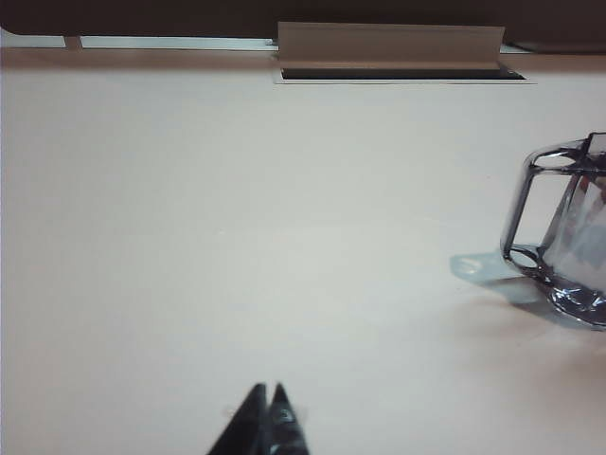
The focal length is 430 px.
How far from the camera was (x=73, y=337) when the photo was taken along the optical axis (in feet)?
0.813

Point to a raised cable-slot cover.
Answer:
(388, 47)

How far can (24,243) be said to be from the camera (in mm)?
309

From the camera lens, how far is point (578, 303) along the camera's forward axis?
0.270 m

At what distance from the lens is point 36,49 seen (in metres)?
0.649

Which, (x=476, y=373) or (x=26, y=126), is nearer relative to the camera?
(x=476, y=373)

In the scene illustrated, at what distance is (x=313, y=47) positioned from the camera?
66.2cm

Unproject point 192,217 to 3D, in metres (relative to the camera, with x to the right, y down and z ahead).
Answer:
(-0.095, -0.009, 0.344)

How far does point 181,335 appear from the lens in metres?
0.253

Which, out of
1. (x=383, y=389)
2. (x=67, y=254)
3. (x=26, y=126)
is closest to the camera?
(x=383, y=389)

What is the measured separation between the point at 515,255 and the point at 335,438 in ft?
0.602

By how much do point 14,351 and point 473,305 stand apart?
0.903ft

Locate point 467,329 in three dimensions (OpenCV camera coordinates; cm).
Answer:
(9.7, 6.2, 26.7)

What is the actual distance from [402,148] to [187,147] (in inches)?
8.85

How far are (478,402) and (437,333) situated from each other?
46mm

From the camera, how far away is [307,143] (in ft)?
1.500

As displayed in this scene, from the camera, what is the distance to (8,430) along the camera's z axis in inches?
8.02
